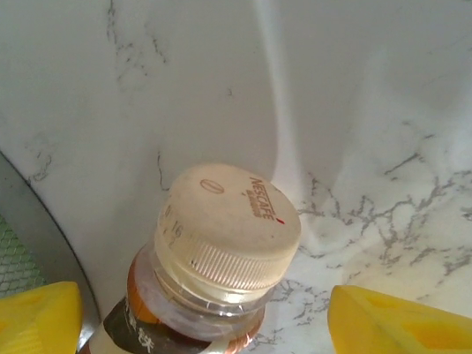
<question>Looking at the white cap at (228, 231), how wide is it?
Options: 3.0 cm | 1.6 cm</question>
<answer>3.0 cm</answer>
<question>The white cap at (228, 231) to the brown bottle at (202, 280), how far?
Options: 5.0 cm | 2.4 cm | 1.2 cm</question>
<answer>1.2 cm</answer>
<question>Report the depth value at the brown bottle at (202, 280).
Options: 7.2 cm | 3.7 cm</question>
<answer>7.2 cm</answer>
